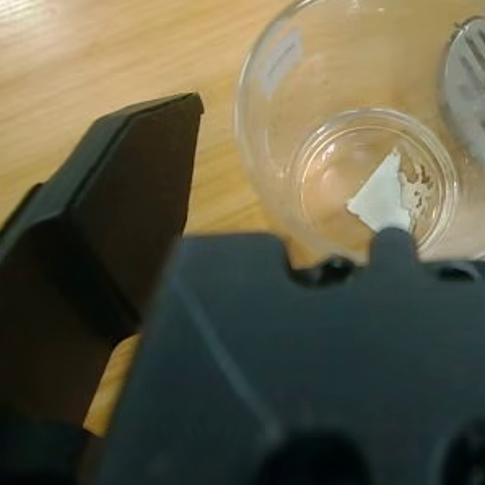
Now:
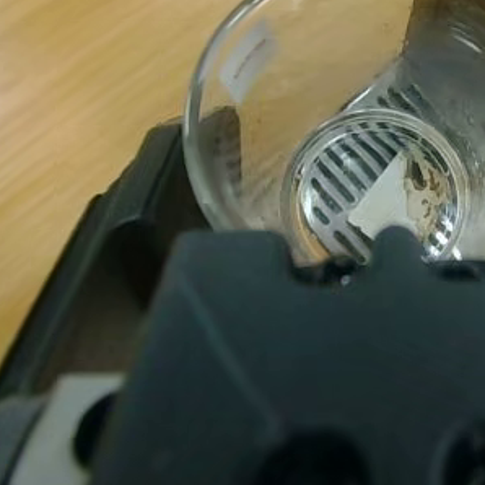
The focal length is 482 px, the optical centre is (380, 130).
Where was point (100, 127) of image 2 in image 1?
out of view
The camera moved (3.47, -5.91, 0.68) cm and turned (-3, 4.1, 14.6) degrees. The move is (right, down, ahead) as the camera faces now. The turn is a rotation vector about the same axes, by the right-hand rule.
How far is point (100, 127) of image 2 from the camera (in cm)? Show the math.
Match in image 1: out of view, so can't triangulate
Estimated depth ≈ 19.7 cm
